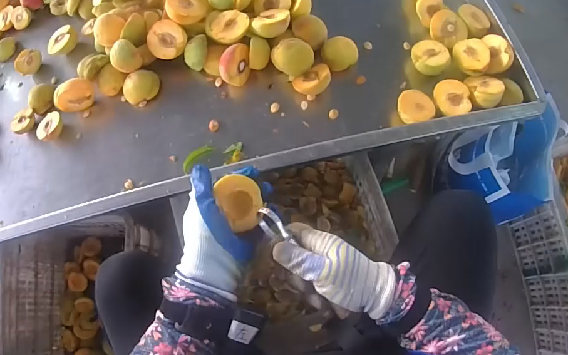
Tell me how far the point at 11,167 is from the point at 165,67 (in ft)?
1.16

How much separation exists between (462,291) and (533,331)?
605 mm

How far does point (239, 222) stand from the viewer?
0.42 m

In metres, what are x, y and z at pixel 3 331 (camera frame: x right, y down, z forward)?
(-0.623, 0.335, 0.639)

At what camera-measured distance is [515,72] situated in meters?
0.54

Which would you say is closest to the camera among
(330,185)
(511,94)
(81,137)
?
(511,94)

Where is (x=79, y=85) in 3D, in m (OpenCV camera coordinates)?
(-0.331, -0.163, 0.564)

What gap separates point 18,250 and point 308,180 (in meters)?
0.68

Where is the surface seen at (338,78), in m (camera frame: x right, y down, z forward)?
(0.089, -0.157, 0.592)

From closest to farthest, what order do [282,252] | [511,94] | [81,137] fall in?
[282,252] < [511,94] < [81,137]

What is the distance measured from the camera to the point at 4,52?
67.9 cm

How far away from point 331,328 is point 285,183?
0.32m

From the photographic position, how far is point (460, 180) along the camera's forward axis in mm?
695

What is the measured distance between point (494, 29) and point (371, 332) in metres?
0.53

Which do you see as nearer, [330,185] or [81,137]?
[81,137]

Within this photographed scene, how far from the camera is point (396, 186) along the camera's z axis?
934 mm

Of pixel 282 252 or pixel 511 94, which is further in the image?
pixel 511 94

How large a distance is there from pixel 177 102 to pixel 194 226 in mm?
275

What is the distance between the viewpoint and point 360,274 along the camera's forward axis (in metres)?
0.36

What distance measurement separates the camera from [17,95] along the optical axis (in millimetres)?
651

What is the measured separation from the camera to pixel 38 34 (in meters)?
0.68

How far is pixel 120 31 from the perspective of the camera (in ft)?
1.86
